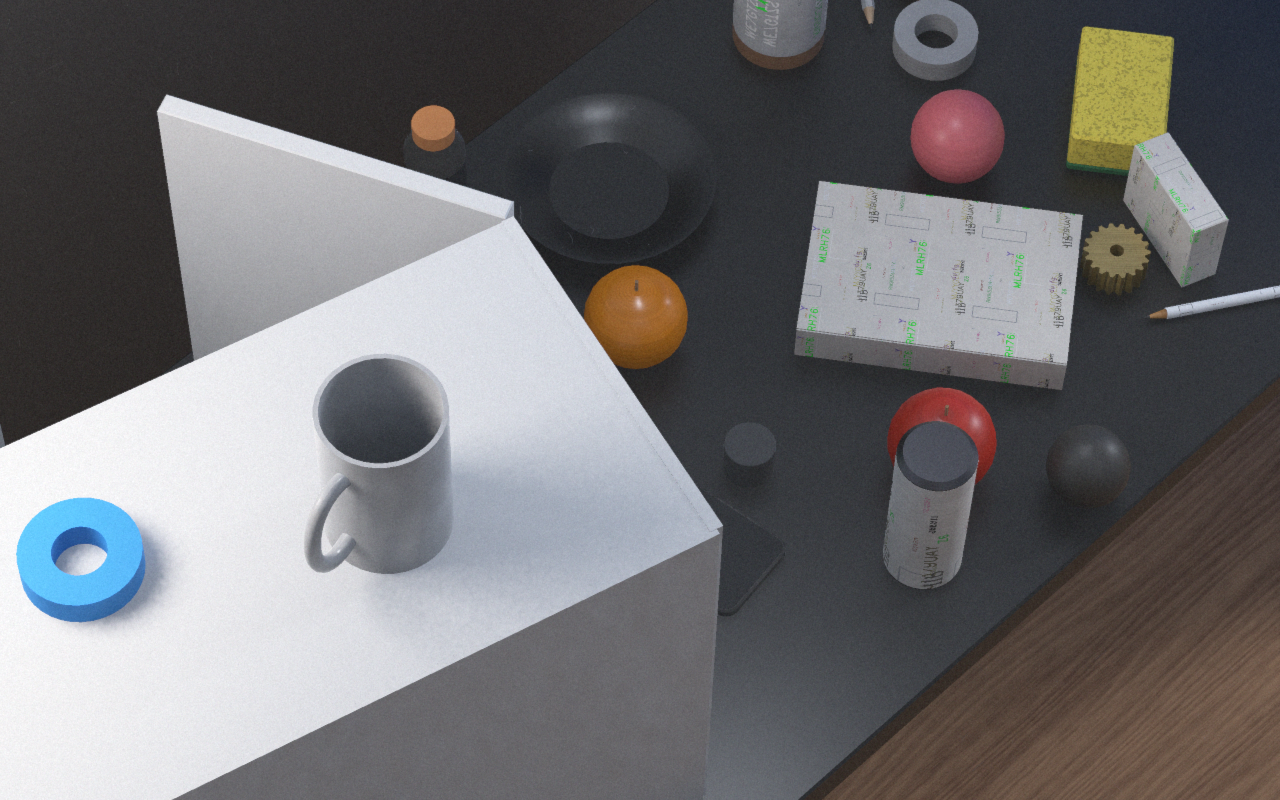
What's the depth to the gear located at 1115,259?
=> roughly 8.8 feet
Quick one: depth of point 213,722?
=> roughly 7.0 feet
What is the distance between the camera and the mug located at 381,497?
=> roughly 6.9 feet
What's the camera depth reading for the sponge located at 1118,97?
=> roughly 9.0 feet
